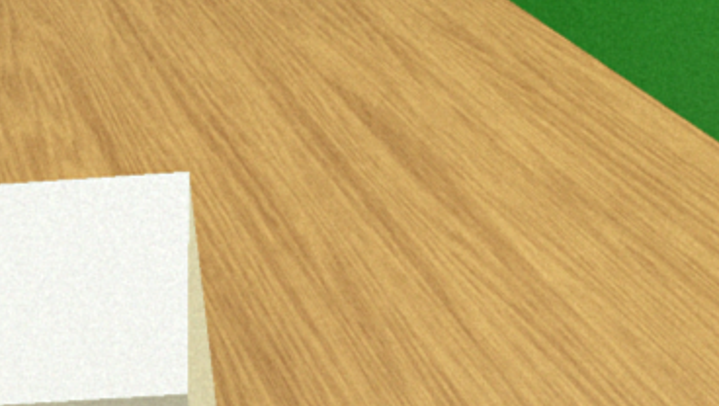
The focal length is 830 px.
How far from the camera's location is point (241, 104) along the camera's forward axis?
12.02 inches

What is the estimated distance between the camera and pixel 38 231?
0.139m

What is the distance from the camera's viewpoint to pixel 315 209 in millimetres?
264

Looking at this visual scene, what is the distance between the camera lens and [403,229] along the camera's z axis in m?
0.259

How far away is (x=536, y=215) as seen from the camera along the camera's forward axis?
0.267 meters

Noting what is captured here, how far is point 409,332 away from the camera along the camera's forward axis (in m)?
0.229

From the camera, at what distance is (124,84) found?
313mm

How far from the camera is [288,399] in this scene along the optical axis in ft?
0.690
